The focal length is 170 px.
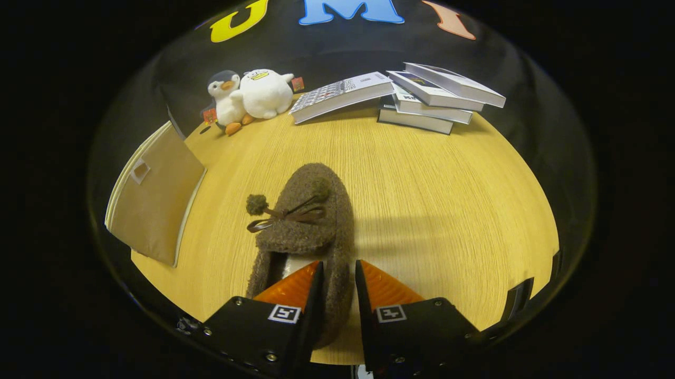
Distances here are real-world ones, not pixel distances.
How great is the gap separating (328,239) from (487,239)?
22.1 cm

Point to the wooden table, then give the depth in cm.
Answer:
[447, 210], 20.9 cm

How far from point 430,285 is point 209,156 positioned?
1.906 feet

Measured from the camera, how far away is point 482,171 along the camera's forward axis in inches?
9.31

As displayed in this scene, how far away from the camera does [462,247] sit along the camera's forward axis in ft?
0.577

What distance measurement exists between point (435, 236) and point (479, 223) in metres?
0.079

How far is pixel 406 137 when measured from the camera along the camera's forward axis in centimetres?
30.0

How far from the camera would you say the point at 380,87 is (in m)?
0.285

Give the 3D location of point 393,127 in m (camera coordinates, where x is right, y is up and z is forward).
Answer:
(0.105, 0.162, 0.320)

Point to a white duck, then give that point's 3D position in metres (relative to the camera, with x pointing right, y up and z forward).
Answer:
(248, 98), at (-0.256, 0.307, 0.346)

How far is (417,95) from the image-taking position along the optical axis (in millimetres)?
274

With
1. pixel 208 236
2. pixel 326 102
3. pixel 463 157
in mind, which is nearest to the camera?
pixel 208 236

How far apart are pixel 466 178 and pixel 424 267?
183 millimetres

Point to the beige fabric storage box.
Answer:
[153, 195]

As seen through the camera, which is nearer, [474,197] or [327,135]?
[474,197]

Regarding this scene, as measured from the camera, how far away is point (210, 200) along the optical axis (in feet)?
0.911

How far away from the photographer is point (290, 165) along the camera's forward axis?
0.976 ft

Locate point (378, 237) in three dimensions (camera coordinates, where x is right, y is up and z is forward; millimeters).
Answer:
(44, -59, 204)

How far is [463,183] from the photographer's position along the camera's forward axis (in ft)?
0.755

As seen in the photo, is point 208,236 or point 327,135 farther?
point 327,135

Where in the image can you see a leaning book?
[343, 94]

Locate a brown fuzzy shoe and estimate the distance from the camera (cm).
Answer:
(308, 221), 15.1 cm
